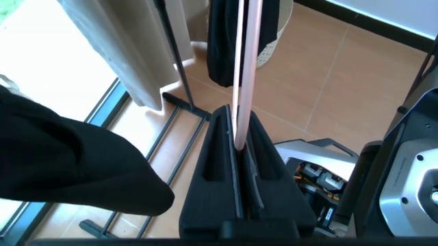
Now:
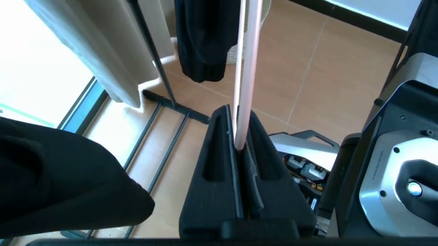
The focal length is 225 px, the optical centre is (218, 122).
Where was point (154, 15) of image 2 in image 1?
[177, 21]
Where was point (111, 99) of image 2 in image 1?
[131, 101]
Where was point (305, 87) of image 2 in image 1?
[324, 95]
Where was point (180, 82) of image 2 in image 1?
[200, 86]
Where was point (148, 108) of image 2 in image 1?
[167, 110]
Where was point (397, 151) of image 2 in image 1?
[421, 159]
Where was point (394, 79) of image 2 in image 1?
[419, 87]
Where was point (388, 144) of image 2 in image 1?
[411, 151]
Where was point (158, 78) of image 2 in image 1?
[178, 81]
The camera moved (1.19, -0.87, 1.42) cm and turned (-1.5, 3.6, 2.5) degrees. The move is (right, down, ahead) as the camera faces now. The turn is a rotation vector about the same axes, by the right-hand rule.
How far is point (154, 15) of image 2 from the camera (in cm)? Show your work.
Same point in image 1: (177, 21)
Lens distortion: small
Corrected for the turn = (177, 21) rotated by (1.5, -3.6, -2.5) degrees = (157, 15)
Shift in x = 157 - 154 = 3 px, too small to triangulate
Depth by eye ≈ 102.4 cm
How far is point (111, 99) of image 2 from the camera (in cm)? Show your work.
Same point in image 1: (131, 101)
Lens distortion: small
Corrected for the turn = (131, 101) rotated by (1.5, -3.6, -2.5) degrees = (113, 99)
Shift in x = 113 - 111 = 2 px, too small to triangulate
Depth by eye ≈ 122.8 cm
